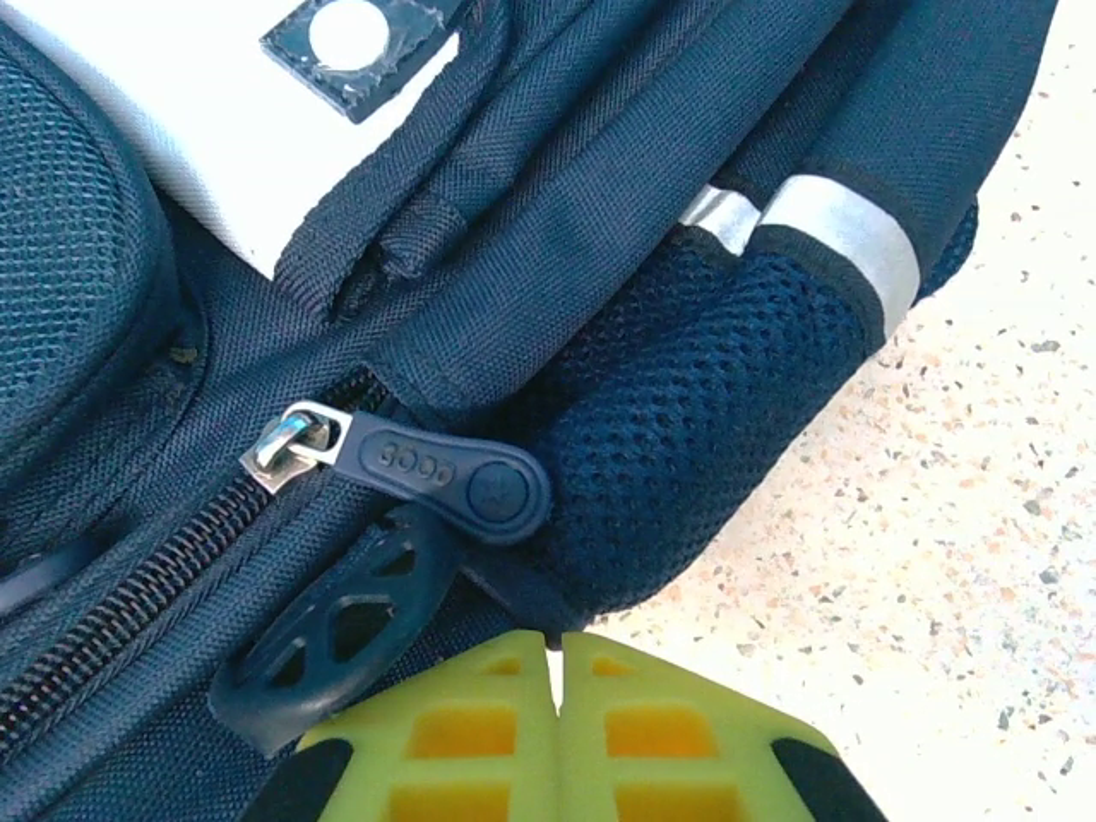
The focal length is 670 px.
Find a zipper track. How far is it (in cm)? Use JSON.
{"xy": [36, 701], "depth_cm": 8.1}
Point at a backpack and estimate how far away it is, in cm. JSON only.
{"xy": [408, 346], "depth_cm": 9.7}
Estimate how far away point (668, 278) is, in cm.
10.8
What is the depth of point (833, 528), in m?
0.169
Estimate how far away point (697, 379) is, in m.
0.092
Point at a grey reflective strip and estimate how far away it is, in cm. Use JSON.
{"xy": [816, 206], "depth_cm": 10.1}
